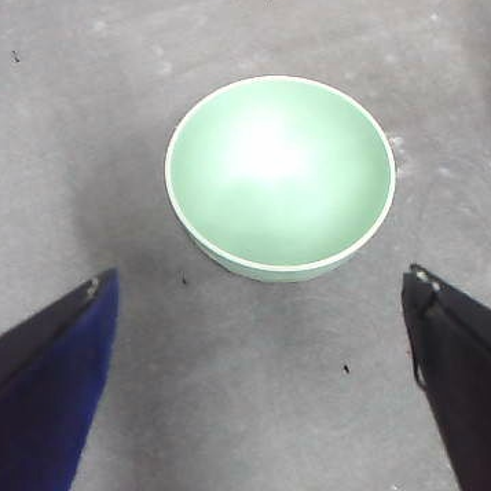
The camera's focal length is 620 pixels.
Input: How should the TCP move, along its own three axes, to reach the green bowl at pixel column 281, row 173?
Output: Right by 1.5 cm, down by 10.6 cm, forward by 33.3 cm.
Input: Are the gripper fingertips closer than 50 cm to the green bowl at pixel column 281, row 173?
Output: Yep.
